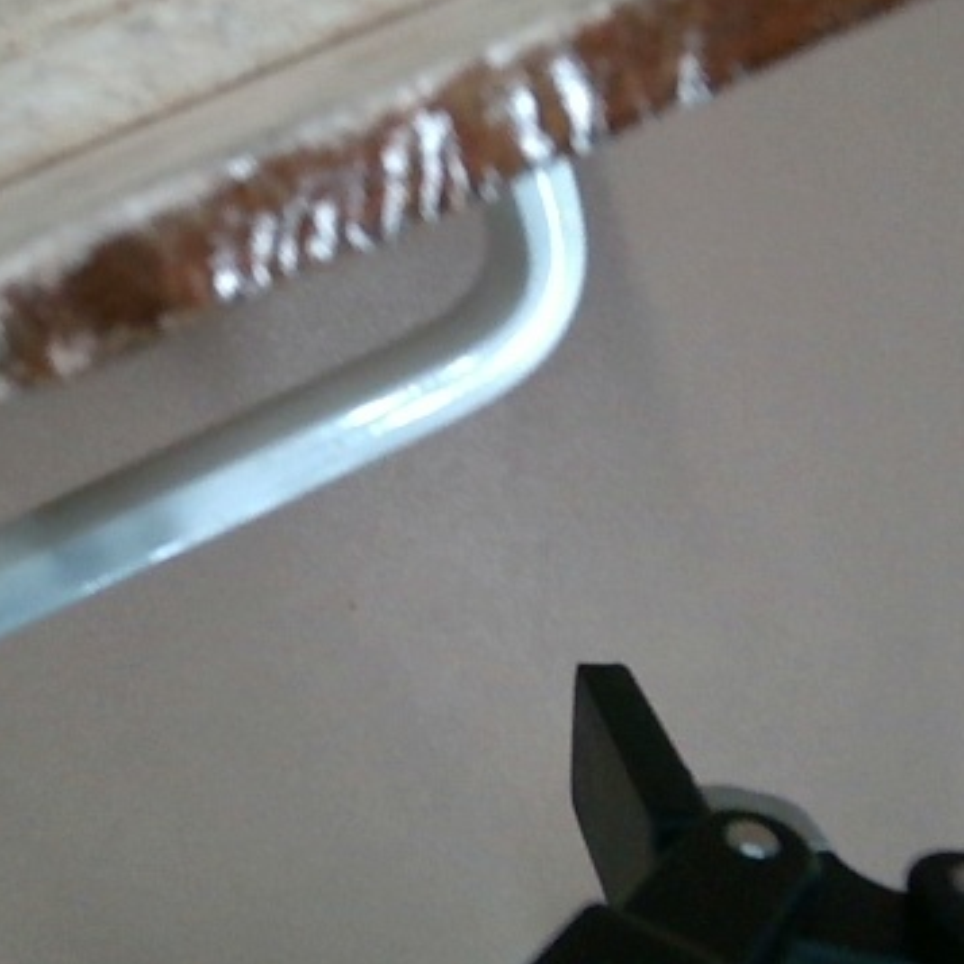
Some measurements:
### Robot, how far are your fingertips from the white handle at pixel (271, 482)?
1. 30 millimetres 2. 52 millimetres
2. 52 millimetres

